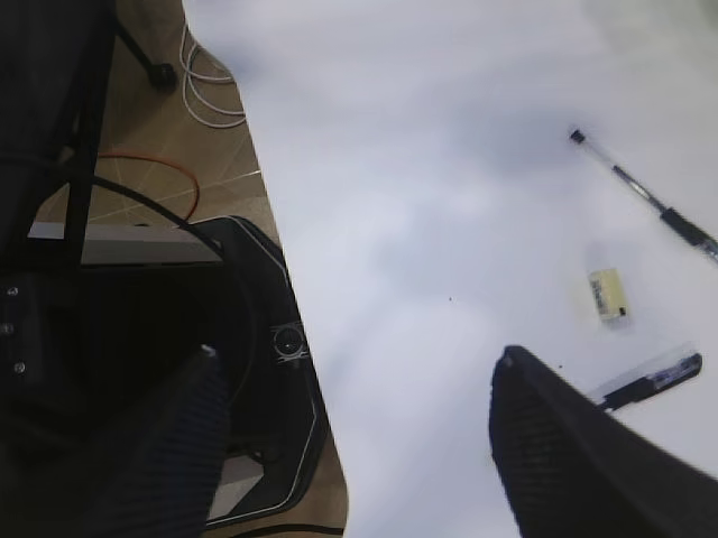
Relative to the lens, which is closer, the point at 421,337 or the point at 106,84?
the point at 421,337

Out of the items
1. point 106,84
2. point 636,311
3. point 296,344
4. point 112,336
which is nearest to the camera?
point 636,311

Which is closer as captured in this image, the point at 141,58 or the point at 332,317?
the point at 332,317

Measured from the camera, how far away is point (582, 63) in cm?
41.8

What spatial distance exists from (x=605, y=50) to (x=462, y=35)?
0.352ft

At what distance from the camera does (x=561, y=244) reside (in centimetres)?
38.6

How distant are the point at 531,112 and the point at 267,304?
0.686 meters

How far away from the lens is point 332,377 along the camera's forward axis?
374 mm

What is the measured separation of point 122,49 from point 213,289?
856 millimetres

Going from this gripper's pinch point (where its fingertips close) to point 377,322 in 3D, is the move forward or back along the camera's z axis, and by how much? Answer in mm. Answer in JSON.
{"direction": "forward", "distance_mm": 260}

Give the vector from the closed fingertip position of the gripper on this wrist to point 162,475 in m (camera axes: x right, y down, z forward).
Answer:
(-0.029, 0.009, -0.038)

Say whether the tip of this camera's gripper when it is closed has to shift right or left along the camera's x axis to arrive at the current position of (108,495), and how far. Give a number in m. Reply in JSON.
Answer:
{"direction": "left", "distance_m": 0.030}

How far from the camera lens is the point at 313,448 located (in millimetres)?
940

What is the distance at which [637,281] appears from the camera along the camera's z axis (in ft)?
1.240

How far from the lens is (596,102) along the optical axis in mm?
410

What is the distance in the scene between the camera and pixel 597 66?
416mm

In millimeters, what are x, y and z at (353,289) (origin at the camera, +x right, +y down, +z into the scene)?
(-5, 30, 387)

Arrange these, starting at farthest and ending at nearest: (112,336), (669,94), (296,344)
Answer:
(296,344)
(112,336)
(669,94)

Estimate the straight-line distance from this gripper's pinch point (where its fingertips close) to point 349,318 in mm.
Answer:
263

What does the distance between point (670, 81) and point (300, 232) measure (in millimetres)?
296

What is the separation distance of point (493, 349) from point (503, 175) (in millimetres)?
125

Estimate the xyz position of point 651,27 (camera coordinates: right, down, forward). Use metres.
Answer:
(0.221, -0.168, 0.422)

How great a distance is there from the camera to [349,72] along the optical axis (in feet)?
1.401

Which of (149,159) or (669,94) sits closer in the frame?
(669,94)

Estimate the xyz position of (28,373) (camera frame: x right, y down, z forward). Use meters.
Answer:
(-0.211, 0.080, 0.353)

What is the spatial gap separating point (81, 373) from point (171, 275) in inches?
7.82

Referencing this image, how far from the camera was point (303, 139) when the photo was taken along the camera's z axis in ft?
1.365
